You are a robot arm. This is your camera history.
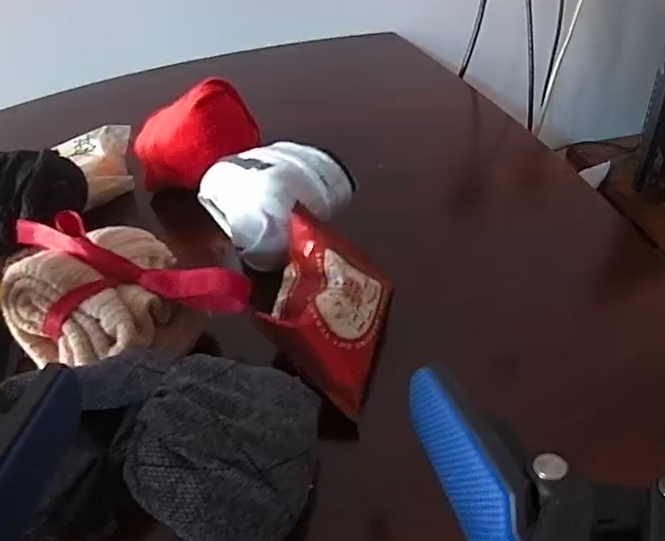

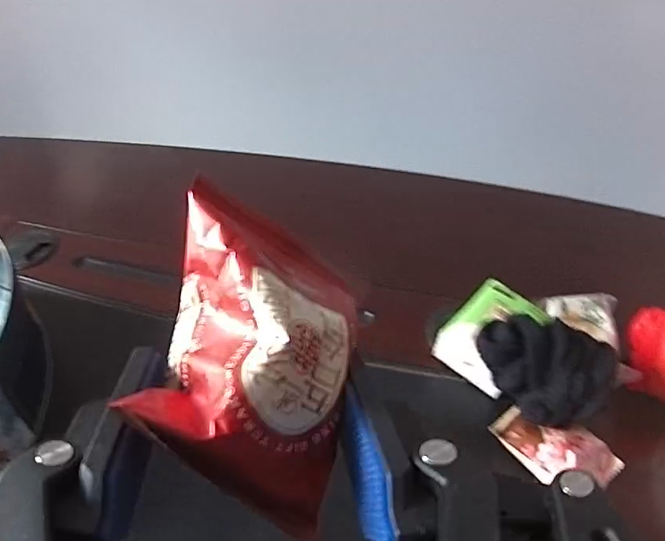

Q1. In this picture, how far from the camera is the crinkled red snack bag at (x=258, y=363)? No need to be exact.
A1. From the lens, the crinkled red snack bag at (x=258, y=363) is about 9 cm away.

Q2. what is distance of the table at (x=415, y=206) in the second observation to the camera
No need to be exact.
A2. The z-distance from the camera to the table at (x=415, y=206) in the second observation is 45 cm.

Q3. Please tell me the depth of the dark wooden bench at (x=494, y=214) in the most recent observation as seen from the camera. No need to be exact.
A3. The dark wooden bench at (x=494, y=214) in the most recent observation appears at a camera distance of 45 cm.

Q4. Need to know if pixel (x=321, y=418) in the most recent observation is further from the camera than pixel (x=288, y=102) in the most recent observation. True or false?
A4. False

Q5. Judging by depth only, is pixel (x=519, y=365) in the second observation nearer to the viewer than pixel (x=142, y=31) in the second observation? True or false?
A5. True

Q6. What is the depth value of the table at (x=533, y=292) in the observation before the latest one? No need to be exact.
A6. Looking through the camera, the table at (x=533, y=292) in the observation before the latest one is about 23 cm away.

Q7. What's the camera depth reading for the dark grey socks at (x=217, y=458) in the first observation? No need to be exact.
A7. The camera is separated from the dark grey socks at (x=217, y=458) in the first observation by 12 cm.

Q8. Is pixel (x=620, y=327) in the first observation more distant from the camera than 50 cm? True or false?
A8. False

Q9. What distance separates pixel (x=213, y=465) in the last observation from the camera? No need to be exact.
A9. As far as I can tell, pixel (x=213, y=465) in the last observation is 9 cm from the camera.

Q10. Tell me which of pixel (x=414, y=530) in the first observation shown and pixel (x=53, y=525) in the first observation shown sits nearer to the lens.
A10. Depth-wise, of pixel (x=414, y=530) in the first observation shown and pixel (x=53, y=525) in the first observation shown, the nearer is pixel (x=53, y=525) in the first observation shown.

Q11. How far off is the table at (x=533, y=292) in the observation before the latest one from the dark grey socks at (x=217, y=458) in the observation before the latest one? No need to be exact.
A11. In the real scene, the dark grey socks at (x=217, y=458) in the observation before the latest one and the table at (x=533, y=292) in the observation before the latest one are separated by 17 cm, point to point.

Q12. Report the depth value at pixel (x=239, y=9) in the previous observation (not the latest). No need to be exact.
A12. Measured from the camera, pixel (x=239, y=9) in the previous observation (not the latest) is 45 cm away.

